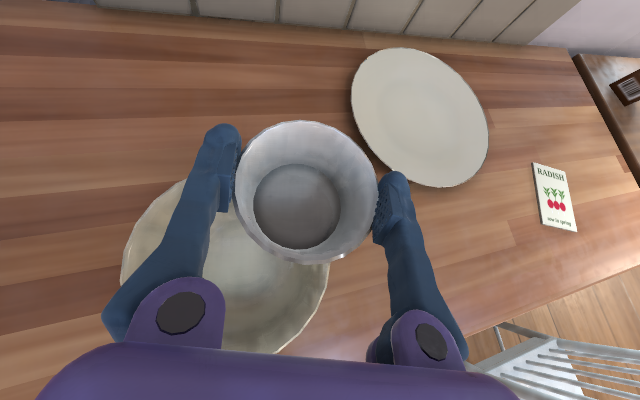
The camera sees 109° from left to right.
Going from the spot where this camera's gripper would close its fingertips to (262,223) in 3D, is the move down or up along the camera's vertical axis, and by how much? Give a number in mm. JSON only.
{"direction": "down", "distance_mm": 33}

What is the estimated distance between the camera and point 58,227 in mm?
211

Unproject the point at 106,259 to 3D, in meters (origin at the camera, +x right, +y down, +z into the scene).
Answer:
(-0.199, 0.055, 0.214)

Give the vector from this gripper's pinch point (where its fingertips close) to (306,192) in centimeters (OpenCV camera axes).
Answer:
(-0.5, 1.1, 3.5)

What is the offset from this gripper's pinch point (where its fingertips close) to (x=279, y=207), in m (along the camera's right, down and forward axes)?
(-0.024, 0.022, 0.027)

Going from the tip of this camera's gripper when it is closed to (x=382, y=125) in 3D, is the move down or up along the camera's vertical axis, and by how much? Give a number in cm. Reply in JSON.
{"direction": "up", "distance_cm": 9.1}

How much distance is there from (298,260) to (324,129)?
0.256ft

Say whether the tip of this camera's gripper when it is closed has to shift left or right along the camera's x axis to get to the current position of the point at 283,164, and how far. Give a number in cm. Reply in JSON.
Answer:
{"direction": "left", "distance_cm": 2.2}

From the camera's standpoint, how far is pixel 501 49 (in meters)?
0.469

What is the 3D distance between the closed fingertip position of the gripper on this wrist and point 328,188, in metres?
0.042

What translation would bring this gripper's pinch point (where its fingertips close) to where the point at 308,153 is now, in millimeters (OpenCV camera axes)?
(-3, -16, 28)

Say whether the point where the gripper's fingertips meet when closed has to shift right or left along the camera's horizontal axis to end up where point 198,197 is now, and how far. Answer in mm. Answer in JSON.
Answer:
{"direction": "left", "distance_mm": 38}

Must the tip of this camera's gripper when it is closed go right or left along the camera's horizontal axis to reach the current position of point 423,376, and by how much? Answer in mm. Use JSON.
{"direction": "right", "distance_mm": 25}

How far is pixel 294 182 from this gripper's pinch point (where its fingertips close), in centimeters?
3.7

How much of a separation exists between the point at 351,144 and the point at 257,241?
0.079m

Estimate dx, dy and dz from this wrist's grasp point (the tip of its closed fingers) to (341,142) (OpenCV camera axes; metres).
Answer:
(0.018, -0.019, 0.009)

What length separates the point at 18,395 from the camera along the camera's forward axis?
17.8cm

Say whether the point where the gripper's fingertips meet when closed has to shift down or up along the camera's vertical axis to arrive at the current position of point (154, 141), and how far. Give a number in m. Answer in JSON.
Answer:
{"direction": "up", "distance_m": 0.047}

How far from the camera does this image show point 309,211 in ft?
0.545

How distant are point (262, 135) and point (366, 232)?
79mm
